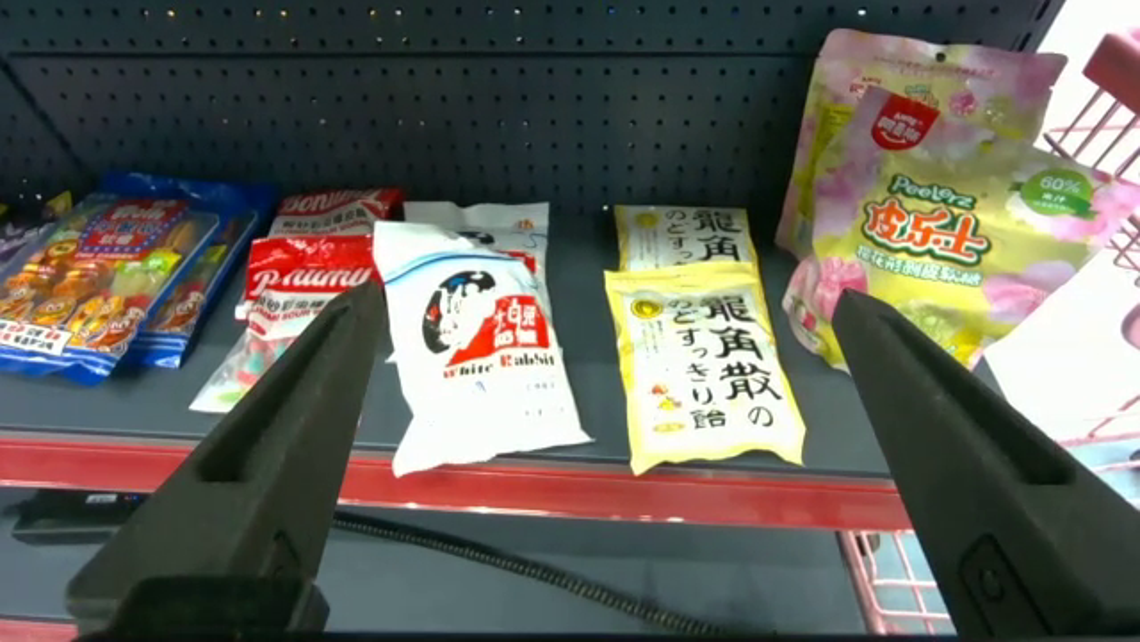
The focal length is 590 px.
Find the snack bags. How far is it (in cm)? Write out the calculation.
Pixel: (472, 332)
Edge pixels: (393, 345), (549, 318)
Apparent span = √((549 − 393)² + (345 − 318)²) = 158 px
Physical span ≈ 10.2 cm
Depth = focal length × physical span / apparent span = 590 × 10.2 / 158 = 38.1 cm
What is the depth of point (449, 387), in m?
0.35
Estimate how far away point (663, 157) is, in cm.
46.4
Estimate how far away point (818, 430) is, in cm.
36.9
